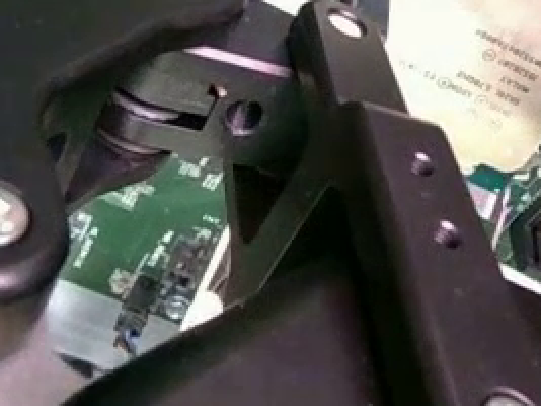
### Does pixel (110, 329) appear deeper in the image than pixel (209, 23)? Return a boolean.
True

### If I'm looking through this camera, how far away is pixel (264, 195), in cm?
Approximately 11.6 cm

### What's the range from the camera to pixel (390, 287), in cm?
Approximately 7.3 cm

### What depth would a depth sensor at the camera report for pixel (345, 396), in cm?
Approximately 6.8 cm

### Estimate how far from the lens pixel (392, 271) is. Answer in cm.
Approximately 7.4 cm

